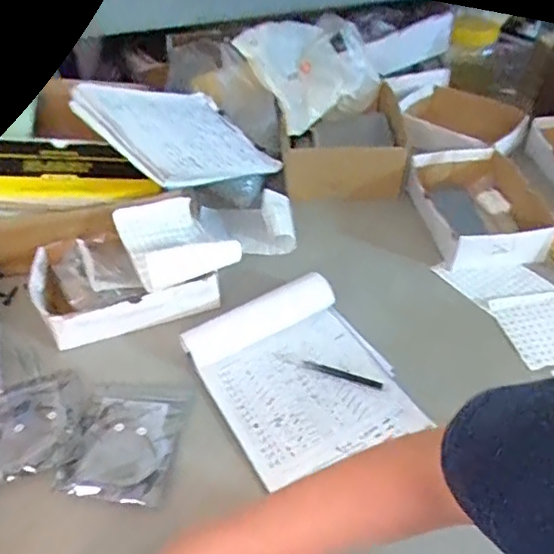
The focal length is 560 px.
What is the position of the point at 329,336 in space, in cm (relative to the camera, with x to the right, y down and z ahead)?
(7.3, 8.3, 77.7)

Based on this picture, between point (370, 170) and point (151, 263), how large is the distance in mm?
497

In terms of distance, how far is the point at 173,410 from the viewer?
0.68 meters

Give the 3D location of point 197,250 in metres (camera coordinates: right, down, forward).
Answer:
(-0.107, -0.036, 0.750)

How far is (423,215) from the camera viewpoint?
3.100 feet

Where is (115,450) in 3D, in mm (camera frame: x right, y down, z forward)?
(-187, 201, 644)

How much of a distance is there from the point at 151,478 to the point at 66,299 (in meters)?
0.31

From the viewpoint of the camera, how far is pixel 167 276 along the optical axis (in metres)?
0.75

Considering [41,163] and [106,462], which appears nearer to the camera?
[106,462]

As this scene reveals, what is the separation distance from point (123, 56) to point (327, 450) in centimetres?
111.7

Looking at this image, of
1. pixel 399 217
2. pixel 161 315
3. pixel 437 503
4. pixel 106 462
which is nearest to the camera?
pixel 437 503

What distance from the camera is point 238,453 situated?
64.1cm

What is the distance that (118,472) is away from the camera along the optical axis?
62.6 centimetres

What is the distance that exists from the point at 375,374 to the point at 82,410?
0.37 meters

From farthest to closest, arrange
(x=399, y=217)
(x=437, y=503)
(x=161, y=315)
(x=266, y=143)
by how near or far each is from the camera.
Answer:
(x=266, y=143) > (x=399, y=217) > (x=161, y=315) > (x=437, y=503)

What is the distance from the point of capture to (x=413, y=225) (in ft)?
3.08

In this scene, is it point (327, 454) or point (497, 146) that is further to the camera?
point (497, 146)

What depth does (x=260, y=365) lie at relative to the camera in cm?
73.6

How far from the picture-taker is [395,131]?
1113mm

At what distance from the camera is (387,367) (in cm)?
73.1

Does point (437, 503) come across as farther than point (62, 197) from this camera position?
No

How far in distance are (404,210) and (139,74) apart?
0.75m

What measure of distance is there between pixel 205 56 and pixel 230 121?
0.514 ft
